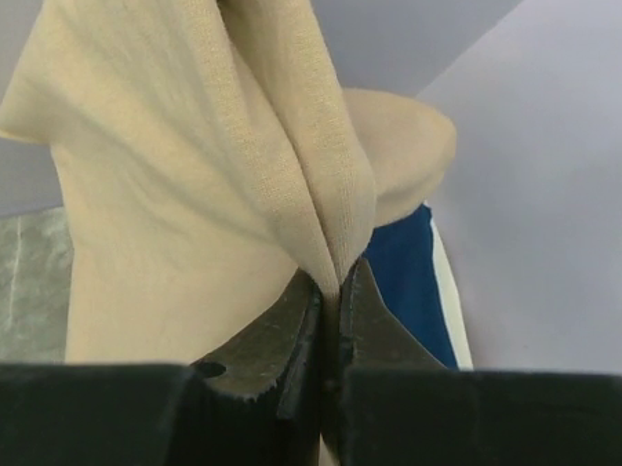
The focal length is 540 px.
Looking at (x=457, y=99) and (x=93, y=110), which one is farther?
(x=457, y=99)

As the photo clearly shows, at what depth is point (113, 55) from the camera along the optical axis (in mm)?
168

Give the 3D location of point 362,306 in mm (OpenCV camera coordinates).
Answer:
(10, 14, 105)

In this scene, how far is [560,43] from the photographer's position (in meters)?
0.323

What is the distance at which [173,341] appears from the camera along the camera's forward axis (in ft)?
0.649

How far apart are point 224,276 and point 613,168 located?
10.10 inches

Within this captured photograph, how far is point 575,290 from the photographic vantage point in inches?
14.22

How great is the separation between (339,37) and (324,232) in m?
0.219

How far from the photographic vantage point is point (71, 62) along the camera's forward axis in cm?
17.8

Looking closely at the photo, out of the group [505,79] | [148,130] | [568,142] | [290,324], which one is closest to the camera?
[290,324]

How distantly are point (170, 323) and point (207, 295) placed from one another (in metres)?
0.022

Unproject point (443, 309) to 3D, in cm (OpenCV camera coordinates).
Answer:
(10.6, 6.1, 43.0)

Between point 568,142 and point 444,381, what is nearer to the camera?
point 444,381

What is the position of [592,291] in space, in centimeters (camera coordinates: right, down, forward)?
(18.8, 4.0, 35.1)

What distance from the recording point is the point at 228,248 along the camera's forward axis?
180 mm

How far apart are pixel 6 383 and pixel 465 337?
1.452ft

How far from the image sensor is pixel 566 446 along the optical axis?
30mm

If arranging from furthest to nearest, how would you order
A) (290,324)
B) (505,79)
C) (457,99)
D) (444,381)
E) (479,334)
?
(479,334)
(457,99)
(505,79)
(290,324)
(444,381)

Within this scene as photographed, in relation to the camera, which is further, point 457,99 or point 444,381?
point 457,99

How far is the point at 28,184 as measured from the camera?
36.1 centimetres

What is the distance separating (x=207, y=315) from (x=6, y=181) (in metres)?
0.228

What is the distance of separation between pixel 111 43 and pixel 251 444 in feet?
0.484

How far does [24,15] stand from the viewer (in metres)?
0.214
